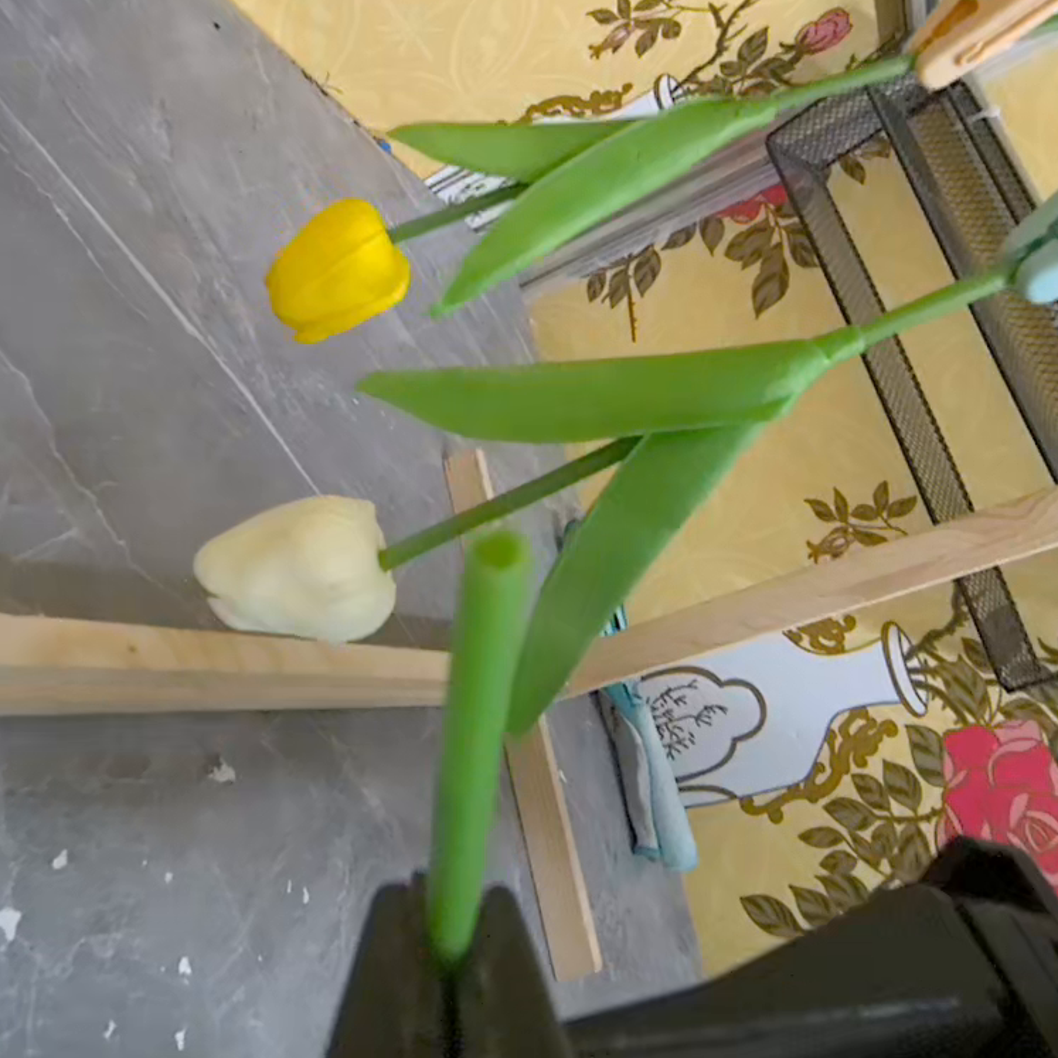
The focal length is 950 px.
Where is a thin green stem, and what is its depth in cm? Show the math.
Position in the image: (475, 738)
Edge pixels: (444, 966), (506, 530)
Apparent size = √((506 - 444)² + (966 - 530)²) = 440 px
True size ≈ 3.7 cm
Depth = focal length · true size / apparent size = 950 · 3.7 / 440 = 8.0 cm
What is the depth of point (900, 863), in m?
0.703
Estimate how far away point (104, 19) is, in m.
0.436
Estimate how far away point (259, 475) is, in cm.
41.3
